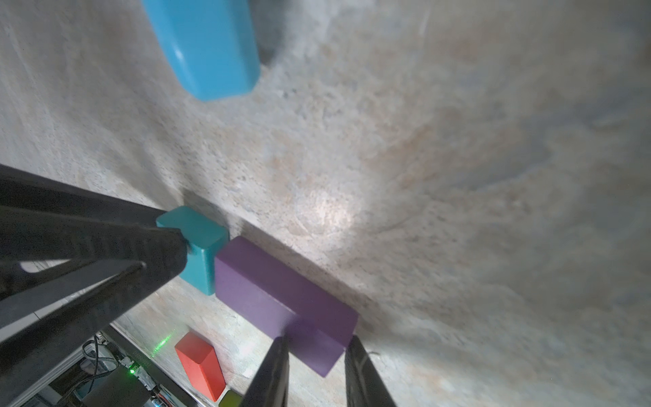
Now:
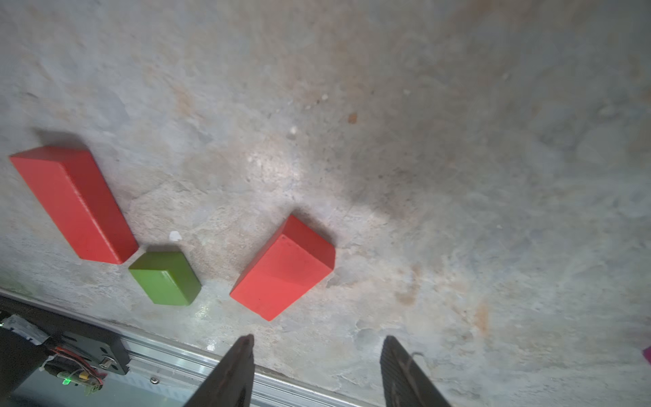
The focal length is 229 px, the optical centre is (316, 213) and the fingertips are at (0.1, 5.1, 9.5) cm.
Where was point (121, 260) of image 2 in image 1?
[214, 399]
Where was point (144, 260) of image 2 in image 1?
[227, 402]
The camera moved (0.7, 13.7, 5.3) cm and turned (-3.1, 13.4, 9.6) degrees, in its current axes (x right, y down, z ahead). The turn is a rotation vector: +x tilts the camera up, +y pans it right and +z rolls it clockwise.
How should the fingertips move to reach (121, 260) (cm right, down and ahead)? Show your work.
In image 1: (214, 399)
Lens distortion: small, but non-square pixels can throw off triangulation
Depth ≈ 13.7 cm
Right of the camera ≈ -11.7 cm
Down from the camera ≈ 2.6 cm
From the fingertips = (right, down, depth) - fingertips = (-11.7, 2.6, 13.7) - (0.1, 5.1, 9.5) = (-11.8, -2.5, 4.2) cm
Between the fingers? no
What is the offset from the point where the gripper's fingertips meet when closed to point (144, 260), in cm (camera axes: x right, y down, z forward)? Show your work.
In image 1: (227, 402)
Lens distortion: small, but non-square pixels can throw off triangulation
Depth ≈ 14.0 cm
Right of the camera ≈ -10.5 cm
Down from the camera ≈ 2.7 cm
From the fingertips = (right, down, depth) - fingertips = (-10.5, 2.7, 14.0) - (0.1, 5.1, 9.5) = (-10.6, -2.4, 4.5) cm
Between the fingers? no
